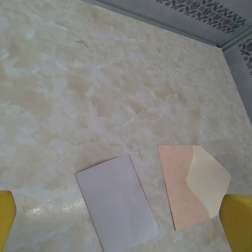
What's the depth of the peach envelope at pixel (x=188, y=183) in this frame? [cm] 43.6
What is the depth value of the surface at (x=50, y=210)? [cm] 26.7
Could you tell me how far apart the surface at (x=83, y=16) and the peach envelope at pixel (x=188, y=183) really are? [cm] 41.2
Which of these is closer to the viewer: the surface at (x=31, y=71) or the surface at (x=183, y=215)? surface at (x=31, y=71)
How much depth separates the surface at (x=148, y=112) from the surface at (x=208, y=81)? [cm] 20.1
How far is the surface at (x=114, y=12) from where the picture was taken? [cm] 51.1
Taking 90 centimeters as the threshold, is the surface at (x=83, y=16) beyond it from the camera? (yes/no) no
